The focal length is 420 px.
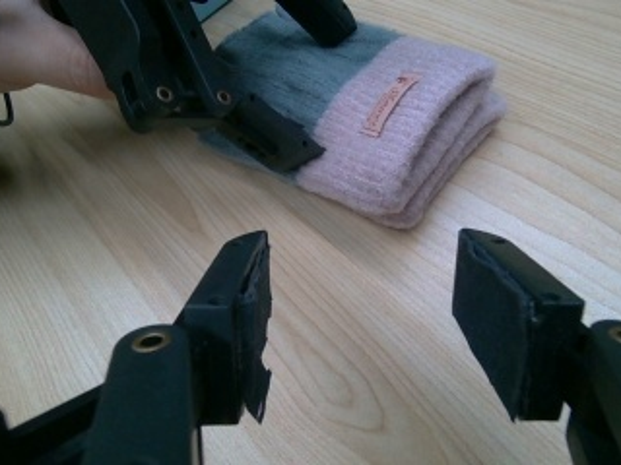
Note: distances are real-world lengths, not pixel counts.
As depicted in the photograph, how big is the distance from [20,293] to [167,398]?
7.72 inches

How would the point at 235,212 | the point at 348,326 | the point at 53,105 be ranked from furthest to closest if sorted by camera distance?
the point at 53,105 > the point at 235,212 > the point at 348,326

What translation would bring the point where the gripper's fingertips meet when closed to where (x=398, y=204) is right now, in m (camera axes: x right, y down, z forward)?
(0.022, -0.018, 0.054)

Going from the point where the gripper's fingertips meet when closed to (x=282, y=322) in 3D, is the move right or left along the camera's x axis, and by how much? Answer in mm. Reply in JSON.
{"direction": "left", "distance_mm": 25}

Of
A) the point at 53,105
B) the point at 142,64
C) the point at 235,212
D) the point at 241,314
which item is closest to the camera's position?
the point at 241,314

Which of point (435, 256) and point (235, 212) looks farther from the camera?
point (235, 212)

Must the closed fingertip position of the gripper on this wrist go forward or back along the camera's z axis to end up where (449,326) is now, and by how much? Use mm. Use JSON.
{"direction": "forward", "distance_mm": 44}

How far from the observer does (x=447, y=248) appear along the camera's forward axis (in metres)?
0.170

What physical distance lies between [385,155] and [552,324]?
0.341ft

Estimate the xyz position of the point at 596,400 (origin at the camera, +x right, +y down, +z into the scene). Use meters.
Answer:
(0.044, 0.026, 0.062)

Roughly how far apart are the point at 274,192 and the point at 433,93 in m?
0.085

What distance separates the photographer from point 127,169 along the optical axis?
234 millimetres

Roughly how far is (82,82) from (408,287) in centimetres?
16.0

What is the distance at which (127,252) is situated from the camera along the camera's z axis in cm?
20.6

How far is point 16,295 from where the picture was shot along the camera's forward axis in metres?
0.209

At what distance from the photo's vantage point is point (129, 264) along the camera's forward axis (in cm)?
20.2

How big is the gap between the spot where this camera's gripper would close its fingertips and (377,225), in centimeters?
7.3

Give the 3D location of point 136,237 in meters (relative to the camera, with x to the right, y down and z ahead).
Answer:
(-0.085, 0.002, 0.210)

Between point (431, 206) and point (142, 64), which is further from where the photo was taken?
point (431, 206)

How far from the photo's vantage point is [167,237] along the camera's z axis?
20.5 centimetres

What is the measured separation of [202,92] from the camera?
0.148m

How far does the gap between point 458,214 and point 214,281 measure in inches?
5.05

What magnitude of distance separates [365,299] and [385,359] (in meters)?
0.025

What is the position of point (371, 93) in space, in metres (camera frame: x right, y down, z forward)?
(0.025, -0.057, 0.173)

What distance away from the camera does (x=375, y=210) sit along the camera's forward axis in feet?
0.558

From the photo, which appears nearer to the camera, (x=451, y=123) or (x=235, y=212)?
(x=451, y=123)

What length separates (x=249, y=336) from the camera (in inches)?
2.97
